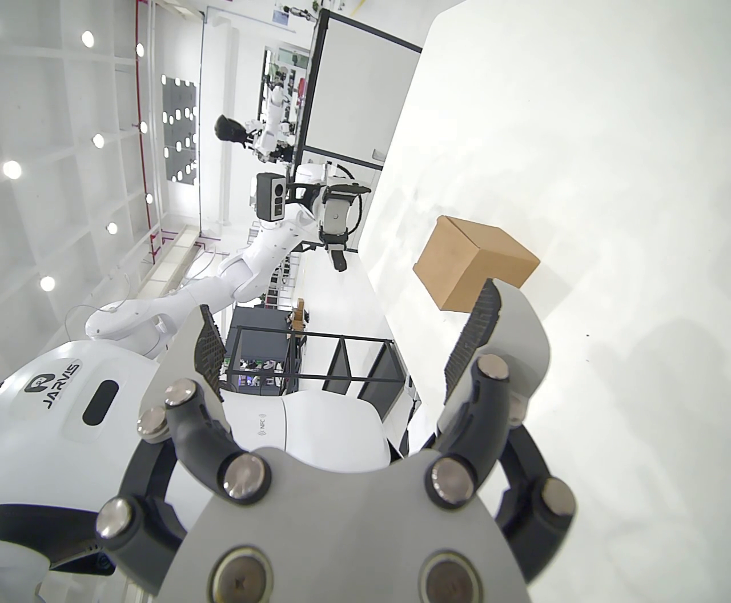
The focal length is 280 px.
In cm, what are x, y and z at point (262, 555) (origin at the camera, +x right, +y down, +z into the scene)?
(-1.6, 4.7, 4.7)

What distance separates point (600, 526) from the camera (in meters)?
0.19

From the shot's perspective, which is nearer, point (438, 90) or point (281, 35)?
point (438, 90)

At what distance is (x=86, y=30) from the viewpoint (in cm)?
385.6

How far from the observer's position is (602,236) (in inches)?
8.77

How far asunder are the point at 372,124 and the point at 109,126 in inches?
252.80

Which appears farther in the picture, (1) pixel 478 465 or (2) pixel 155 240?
(2) pixel 155 240

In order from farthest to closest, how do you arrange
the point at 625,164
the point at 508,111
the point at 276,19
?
1. the point at 276,19
2. the point at 508,111
3. the point at 625,164

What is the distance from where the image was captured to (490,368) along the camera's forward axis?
76 mm

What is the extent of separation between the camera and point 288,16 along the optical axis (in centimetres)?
499.5

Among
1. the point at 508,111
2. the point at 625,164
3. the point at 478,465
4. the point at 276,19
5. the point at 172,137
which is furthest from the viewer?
the point at 172,137

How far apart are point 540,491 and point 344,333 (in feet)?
9.68

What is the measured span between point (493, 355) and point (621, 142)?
276mm

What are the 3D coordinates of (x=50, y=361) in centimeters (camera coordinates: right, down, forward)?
(-42.0, 9.3, 35.5)

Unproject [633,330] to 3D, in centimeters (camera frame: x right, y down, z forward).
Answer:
(21.6, 2.8, 19.3)

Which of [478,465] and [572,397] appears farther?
[572,397]

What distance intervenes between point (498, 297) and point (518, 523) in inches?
2.52

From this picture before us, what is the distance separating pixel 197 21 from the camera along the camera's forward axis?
4893 mm

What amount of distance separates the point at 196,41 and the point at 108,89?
195.4cm

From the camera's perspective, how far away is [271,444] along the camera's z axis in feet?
1.41

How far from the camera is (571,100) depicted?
258 millimetres

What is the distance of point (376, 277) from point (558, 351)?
1.505 feet

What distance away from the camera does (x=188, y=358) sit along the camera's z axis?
90mm
